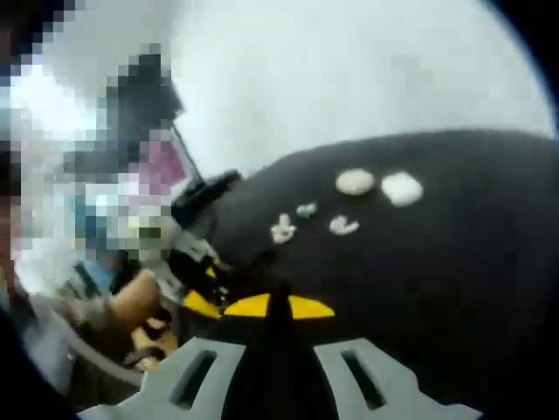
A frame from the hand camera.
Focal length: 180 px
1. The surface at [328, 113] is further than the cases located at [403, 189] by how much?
41.5 cm
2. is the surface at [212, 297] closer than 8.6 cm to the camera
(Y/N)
N
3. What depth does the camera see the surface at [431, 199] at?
16.4 cm
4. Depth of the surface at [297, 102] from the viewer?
65.4 cm
